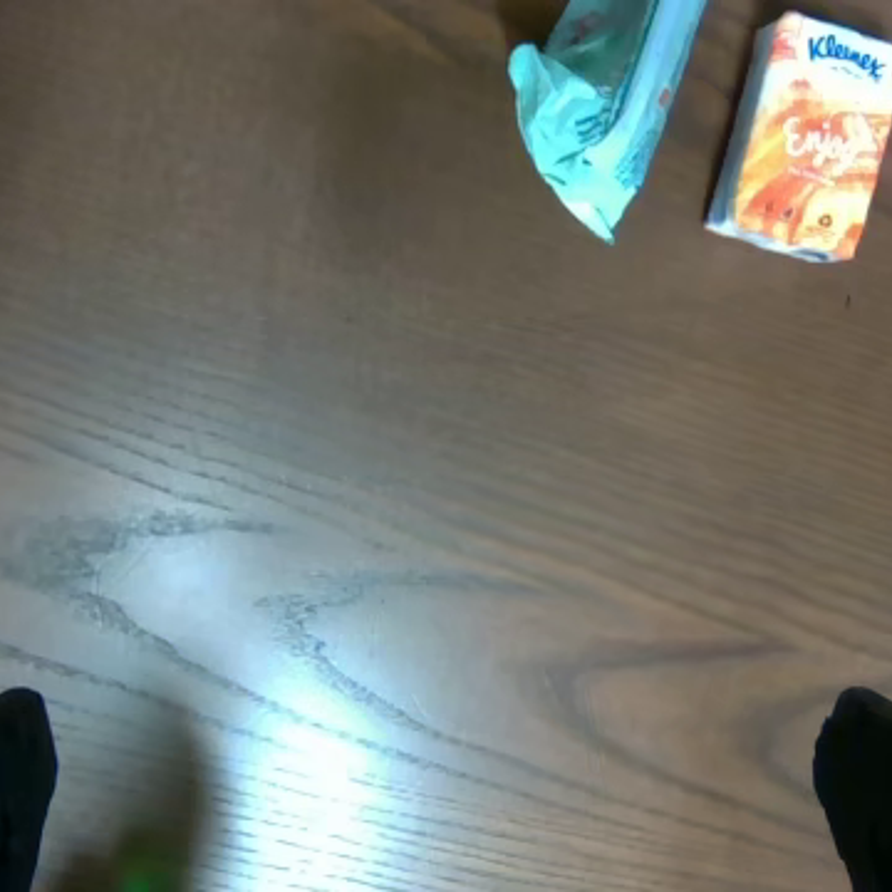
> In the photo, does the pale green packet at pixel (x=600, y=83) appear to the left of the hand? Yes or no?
no
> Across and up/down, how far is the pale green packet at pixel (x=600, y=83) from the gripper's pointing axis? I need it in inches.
right: 2.2 inches / up: 2.5 inches
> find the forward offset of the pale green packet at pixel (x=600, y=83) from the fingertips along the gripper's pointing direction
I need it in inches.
8.7 inches
